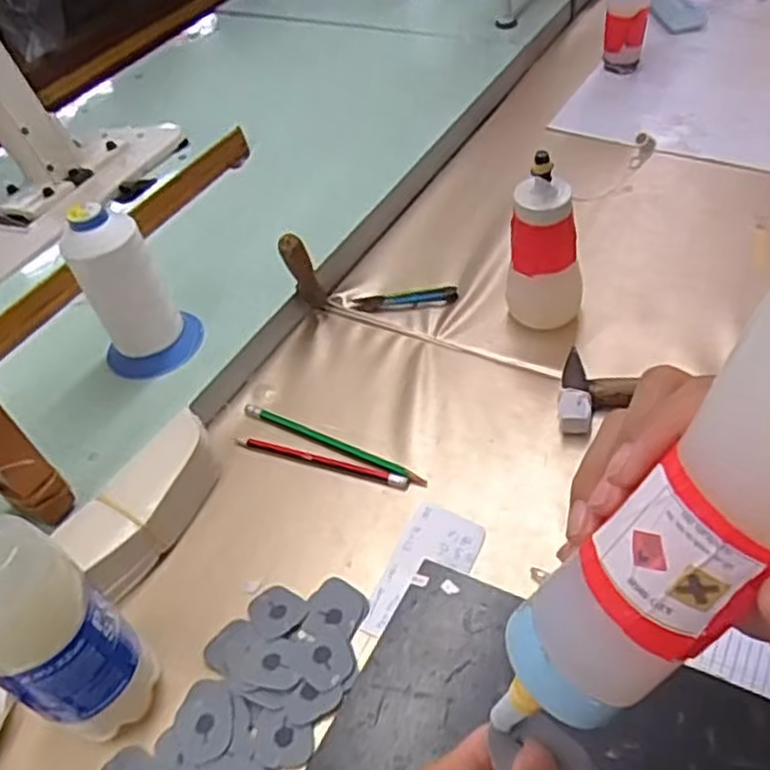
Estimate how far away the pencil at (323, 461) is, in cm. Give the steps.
Opposite edges: (241, 440), (408, 484)
Actual size across the line of sight ~ 13.1 cm
Apparent size = sqrt((408 - 241)**2 + (484 - 440)**2) = 173 px
Focal length ~ 750 px
Depth = focal length * actual size / apparent size = 750 * 13.1 / 173 = 56.8 cm
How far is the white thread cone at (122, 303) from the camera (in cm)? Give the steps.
Opposite edges: (69, 212), (174, 370)
Actual size across the line of sight ~ 15.1 cm
Apparent size = sqrt((174 - 69)**2 + (370 - 212)**2) = 190 px
Depth = focal length * actual size / apparent size = 750 * 15.1 / 190 = 59.6 cm
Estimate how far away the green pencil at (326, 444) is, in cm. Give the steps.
Opposite edges: (245, 408), (426, 484)
Actual size across the line of sight ~ 15.3 cm
Apparent size = sqrt((426 - 245)**2 + (484 - 408)**2) = 196 px
Depth = focal length * actual size / apparent size = 750 * 15.3 / 196 = 58.5 cm
